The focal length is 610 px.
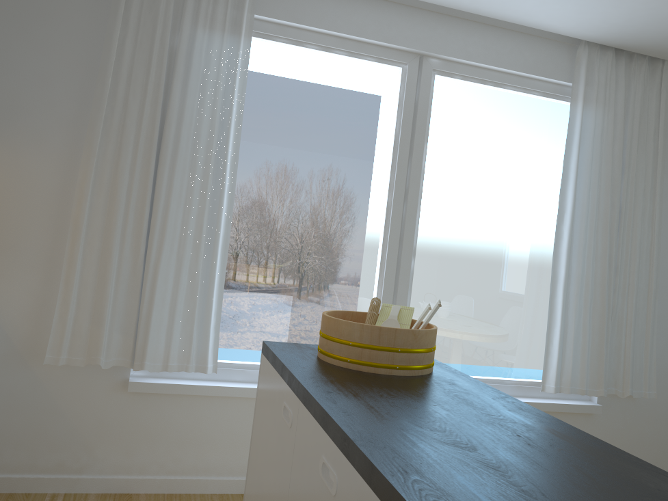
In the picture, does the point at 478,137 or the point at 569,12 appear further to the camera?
the point at 478,137

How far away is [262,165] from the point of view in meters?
3.23

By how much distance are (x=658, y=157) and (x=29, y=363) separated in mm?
3735

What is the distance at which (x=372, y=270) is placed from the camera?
343 centimetres

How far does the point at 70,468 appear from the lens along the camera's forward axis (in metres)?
2.95

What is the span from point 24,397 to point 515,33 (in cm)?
327

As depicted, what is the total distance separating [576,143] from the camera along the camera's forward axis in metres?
3.60

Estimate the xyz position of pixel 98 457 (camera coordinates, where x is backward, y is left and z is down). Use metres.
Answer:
(-2.98, 1.13, 0.99)

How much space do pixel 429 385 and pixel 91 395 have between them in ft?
6.28

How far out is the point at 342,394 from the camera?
1.50 metres

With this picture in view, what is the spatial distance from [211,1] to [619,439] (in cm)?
349

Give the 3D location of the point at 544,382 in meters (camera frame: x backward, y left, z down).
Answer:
(-3.59, -1.23, 0.77)

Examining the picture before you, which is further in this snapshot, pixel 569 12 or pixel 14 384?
pixel 569 12

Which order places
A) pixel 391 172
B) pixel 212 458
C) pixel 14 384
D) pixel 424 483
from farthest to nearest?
pixel 391 172 → pixel 212 458 → pixel 14 384 → pixel 424 483

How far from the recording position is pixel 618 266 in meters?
3.67

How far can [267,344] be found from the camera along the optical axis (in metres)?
2.07

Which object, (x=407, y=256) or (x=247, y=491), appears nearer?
(x=247, y=491)

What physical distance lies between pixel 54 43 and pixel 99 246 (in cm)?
100

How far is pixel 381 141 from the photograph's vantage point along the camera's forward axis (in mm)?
3417

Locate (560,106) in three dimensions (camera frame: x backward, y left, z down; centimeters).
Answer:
(-374, -141, -90)

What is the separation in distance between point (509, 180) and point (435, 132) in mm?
557

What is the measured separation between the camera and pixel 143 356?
2.88m

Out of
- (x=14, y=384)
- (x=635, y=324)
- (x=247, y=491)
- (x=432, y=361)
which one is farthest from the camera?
(x=635, y=324)
